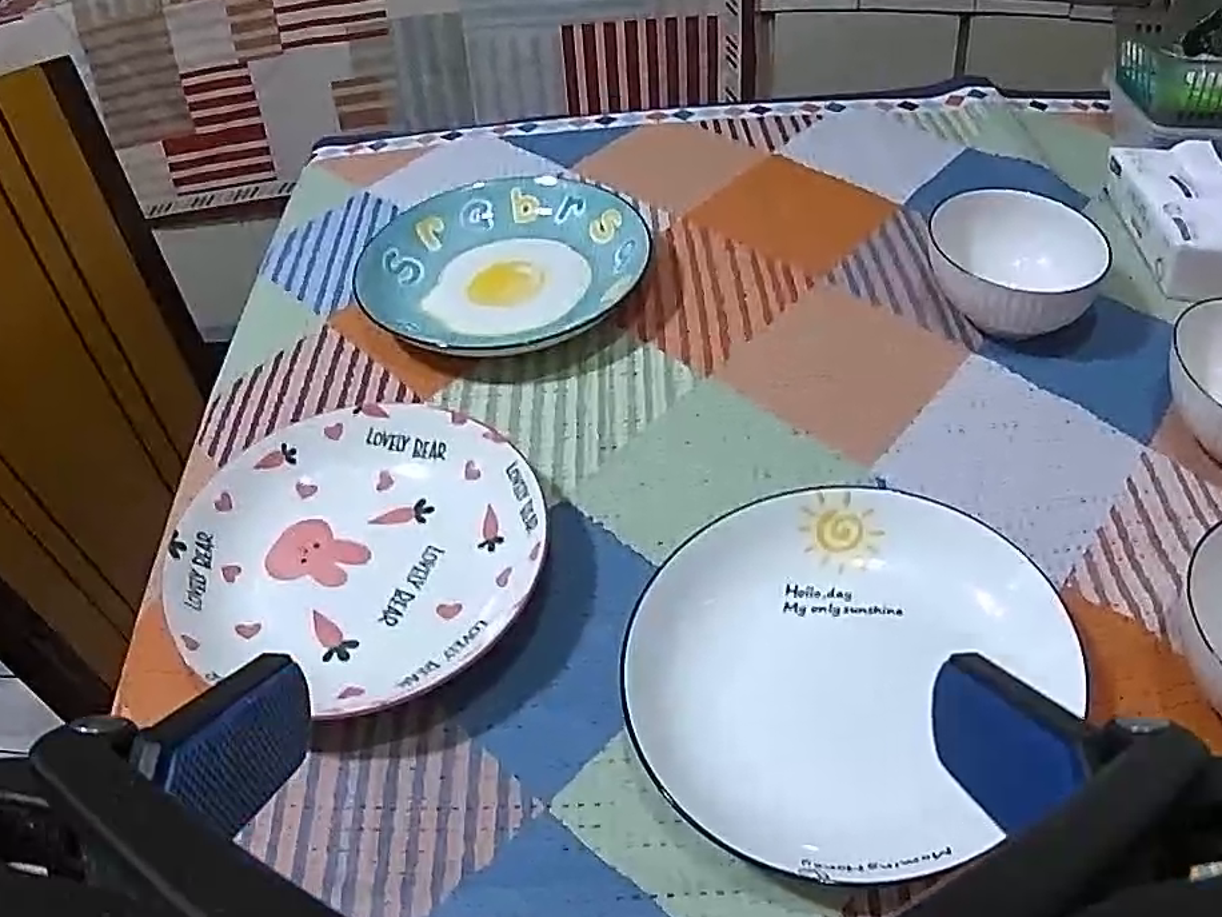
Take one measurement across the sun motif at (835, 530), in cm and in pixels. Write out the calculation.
True size ≈ 4.0 cm
Edge pixels: (802, 528), (882, 533)
Size in the image = √((882 - 802)² + (533 - 528)²) = 80 px
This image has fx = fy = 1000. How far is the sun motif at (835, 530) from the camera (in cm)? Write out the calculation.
Depth = focal length · true size / size in the image = 1000 · 4.0 / 80 = 50.0 cm
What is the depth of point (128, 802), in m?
0.08
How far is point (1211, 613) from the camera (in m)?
0.42
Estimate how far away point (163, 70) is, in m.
1.44
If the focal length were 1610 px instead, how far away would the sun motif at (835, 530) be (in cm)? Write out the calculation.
Depth = focal length · true size / size in the image = 1610 · 4.0 / 80 = 80.5 cm
